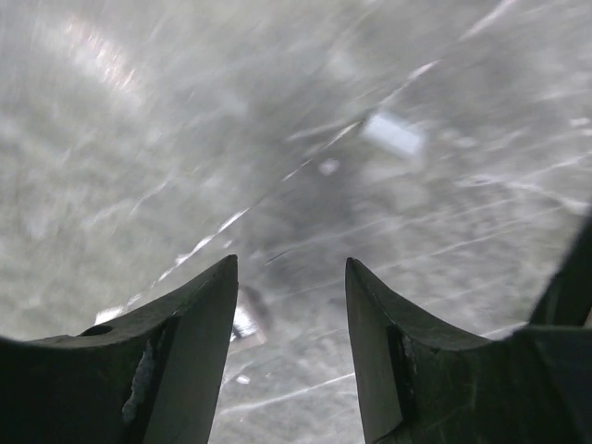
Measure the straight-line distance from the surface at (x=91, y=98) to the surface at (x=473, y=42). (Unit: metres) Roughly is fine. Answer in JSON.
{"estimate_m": 0.16}
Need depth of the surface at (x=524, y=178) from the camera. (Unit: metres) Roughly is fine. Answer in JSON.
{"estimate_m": 0.18}
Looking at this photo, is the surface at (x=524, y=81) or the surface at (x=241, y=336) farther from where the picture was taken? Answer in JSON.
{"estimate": "surface at (x=241, y=336)"}
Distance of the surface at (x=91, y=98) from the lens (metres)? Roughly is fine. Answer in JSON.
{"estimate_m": 0.14}
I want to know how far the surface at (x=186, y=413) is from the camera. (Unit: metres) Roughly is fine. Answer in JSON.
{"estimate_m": 0.09}
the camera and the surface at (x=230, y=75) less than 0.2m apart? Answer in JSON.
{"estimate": true}
